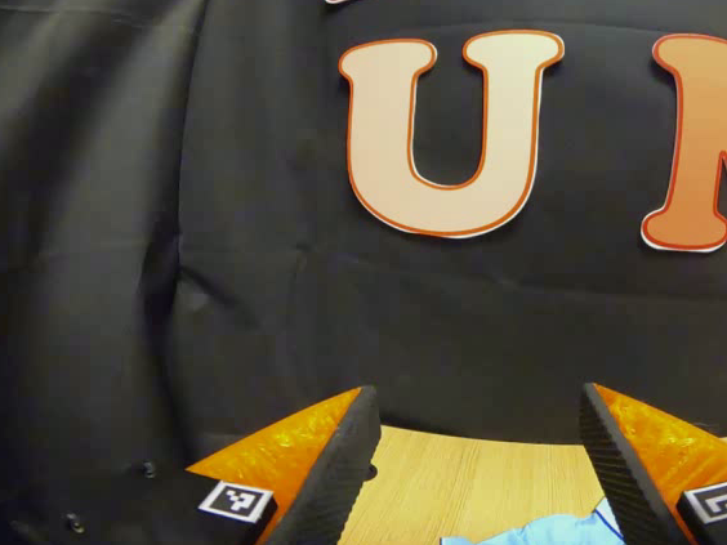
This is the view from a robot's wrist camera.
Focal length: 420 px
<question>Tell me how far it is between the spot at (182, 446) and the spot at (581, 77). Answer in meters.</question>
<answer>roughly 0.919 meters</answer>
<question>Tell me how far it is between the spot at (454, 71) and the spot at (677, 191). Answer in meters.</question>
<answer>roughly 0.360 meters</answer>
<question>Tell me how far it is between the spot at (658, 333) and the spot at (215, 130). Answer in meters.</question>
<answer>roughly 0.778 meters</answer>
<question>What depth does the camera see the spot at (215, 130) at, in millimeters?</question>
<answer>Depth: 641 millimeters.</answer>
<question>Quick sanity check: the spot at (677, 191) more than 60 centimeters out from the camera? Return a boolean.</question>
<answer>false</answer>
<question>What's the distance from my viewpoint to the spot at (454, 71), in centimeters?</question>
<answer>It's 50.6 centimeters away.</answer>
